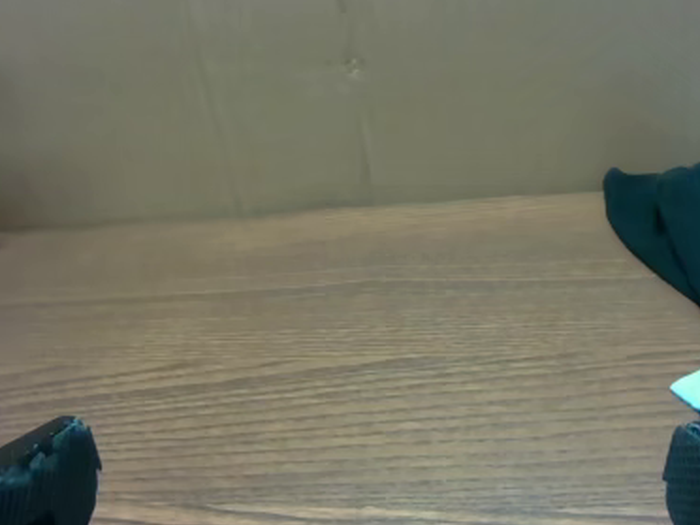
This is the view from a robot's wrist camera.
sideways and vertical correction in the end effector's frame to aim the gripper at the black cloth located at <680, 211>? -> 23.1 cm to the right; 11.3 cm down.
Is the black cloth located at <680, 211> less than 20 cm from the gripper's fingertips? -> No.
